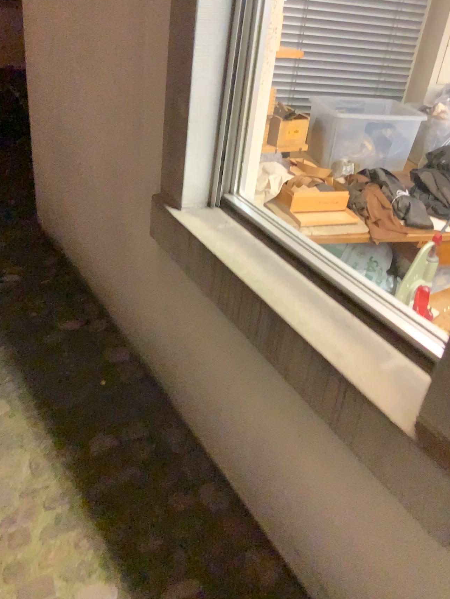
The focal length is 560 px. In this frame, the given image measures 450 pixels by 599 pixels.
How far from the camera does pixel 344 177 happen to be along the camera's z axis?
2.56 m

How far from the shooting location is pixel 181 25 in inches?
54.9

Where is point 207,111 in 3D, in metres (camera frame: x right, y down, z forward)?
(-0.05, -0.50, 1.47)

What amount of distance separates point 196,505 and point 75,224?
1.54 m

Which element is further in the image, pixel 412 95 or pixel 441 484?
pixel 412 95

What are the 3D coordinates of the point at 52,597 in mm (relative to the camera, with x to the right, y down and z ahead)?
(-398, 688, 1290)

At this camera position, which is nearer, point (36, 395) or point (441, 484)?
point (441, 484)

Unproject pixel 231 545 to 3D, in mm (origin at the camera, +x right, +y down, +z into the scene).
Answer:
(16, 634, 1448)

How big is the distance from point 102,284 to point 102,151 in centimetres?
60

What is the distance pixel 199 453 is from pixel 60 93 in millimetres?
1727

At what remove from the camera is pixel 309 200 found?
2220mm

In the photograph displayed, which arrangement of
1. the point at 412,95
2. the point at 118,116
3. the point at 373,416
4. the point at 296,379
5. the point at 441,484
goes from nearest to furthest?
the point at 441,484 < the point at 373,416 < the point at 296,379 < the point at 118,116 < the point at 412,95

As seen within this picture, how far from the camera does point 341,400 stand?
3.38ft

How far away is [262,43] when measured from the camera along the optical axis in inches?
58.6

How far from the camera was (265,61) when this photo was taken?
1.56 meters

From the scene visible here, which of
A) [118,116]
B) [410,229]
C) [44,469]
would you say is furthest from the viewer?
[410,229]

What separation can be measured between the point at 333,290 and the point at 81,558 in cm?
90

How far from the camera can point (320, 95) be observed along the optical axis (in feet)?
10.6

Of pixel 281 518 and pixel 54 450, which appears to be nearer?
pixel 281 518

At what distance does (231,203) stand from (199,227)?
0.17 m

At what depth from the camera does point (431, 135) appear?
9.78 ft

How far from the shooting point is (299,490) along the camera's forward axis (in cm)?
127

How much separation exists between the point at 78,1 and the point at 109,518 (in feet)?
6.17
